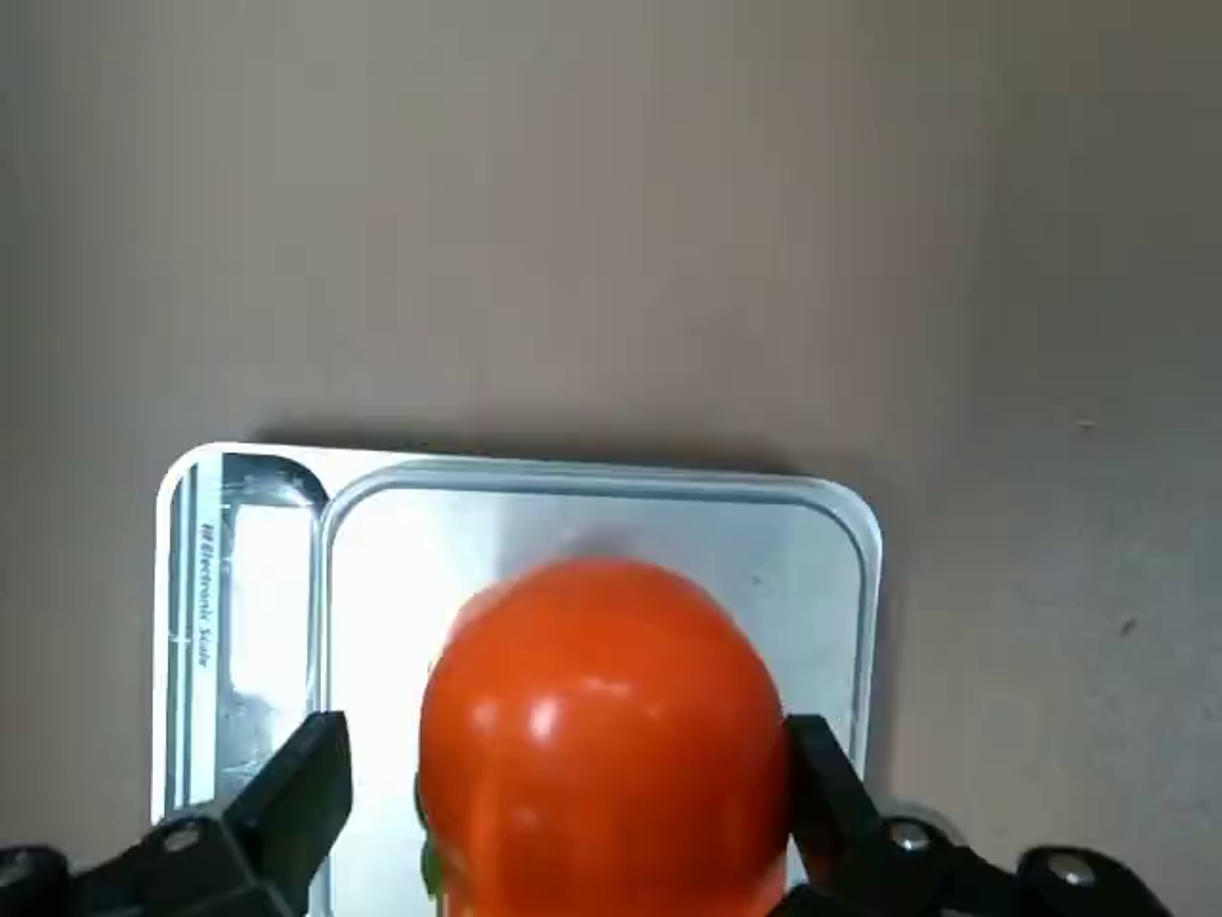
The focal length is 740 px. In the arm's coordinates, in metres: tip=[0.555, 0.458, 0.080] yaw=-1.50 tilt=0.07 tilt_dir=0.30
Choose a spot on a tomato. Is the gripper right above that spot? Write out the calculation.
Tomato: pixel (602, 746)
Going straight down, the gripper lands at: (572, 720)
Offset right in the picture ≈ 0.008 m
Offset up in the picture ≈ 0.011 m, ignoring height (the point only appears below the landing spot because of the viewpoint)
Picture right, in the arm's axes = (cos(yaw), sin(yaw)) = (cos(-1.50), sin(-1.50)) = (0.071, -0.997)
Picture up, in the arm's axes = (-sin(yaw), cos(yaw)) = (0.997, 0.071)
Move = offset right * picture right + offset up * picture up = 0.008 * (0.071, -0.997) + 0.011 * (0.997, 0.071) = (0.012, -0.007) m
Goal = tip + move = (0.555, 0.458) + (0.012, -0.007) = (0.567, 0.451) m
Length of the move = sqrt(0.012^2 + (-0.007)^2) = 0.014 m
Lined up (within 0.02 m)? 0.014 < 0.02, so yes
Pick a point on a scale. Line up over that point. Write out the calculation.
Scale: pixel (390, 593)
Going straight down, the gripper lands at: (572, 720)
Offset right in the picture ≈ -0.051 m
Offset up in the picture ≈ 0.019 m
Picture right, in the arm's axes = (cos(yaw), sin(yaw)) = (cos(-1.50), sin(-1.50)) = (0.071, -0.997)
Picture up, in the arm's axes = (-sin(yaw), cos(yaw)) = (0.997, 0.071)
Move = offset right * picture right + offset up * picture up = -0.051 * (0.071, -0.997) + 0.019 * (0.997, 0.071) = (0.015, 0.052) m
Goal = tip + move = (0.555, 0.458) + (0.015, 0.052) = (0.570, 0.510) m
Length of the move = sqrt(0.015^2 + 0.052^2) = 0.054 m
Lined up before the move (within 0.02 m)? 0.054 >= 0.02, so no
